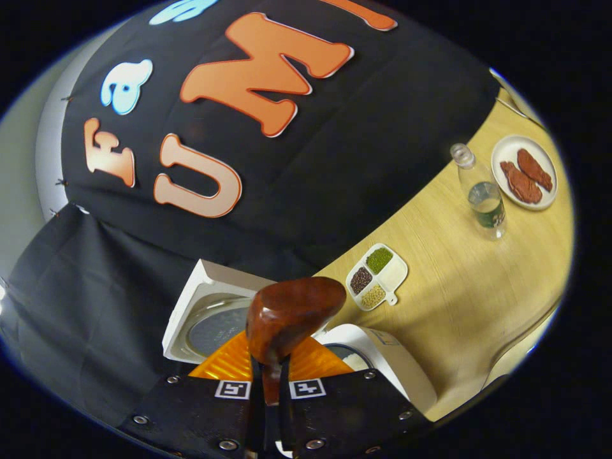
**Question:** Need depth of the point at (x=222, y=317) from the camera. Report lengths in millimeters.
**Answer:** Roughly 208 mm.

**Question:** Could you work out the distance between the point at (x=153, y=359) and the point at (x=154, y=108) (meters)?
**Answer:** Roughly 1.005 m in a straight line.

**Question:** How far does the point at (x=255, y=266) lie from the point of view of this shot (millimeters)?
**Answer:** It's 927 mm away.

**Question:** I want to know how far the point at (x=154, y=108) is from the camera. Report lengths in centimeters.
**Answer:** The camera is 34.6 cm from the point at (x=154, y=108).

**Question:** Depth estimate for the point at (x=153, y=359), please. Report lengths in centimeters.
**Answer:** The depth is 48.4 cm.

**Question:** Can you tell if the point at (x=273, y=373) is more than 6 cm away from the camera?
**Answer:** Yes

